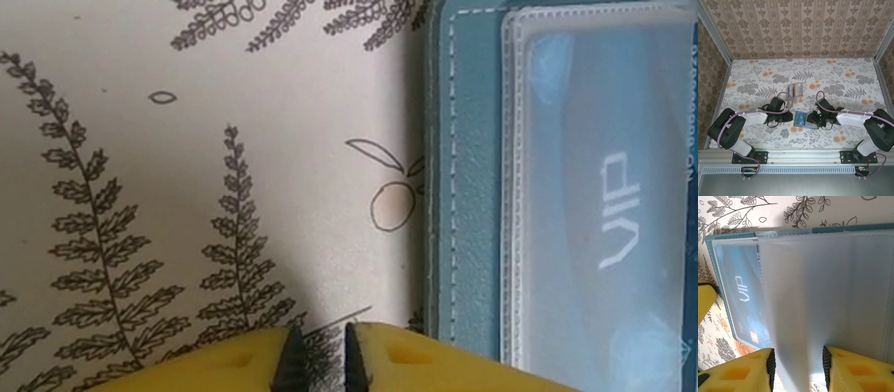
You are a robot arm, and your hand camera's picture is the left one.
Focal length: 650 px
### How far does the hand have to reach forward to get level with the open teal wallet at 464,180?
1.4 centimetres

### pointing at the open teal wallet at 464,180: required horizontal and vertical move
2.2 centimetres to the right, then 2.0 centimetres up

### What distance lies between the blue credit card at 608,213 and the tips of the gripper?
5.8 centimetres

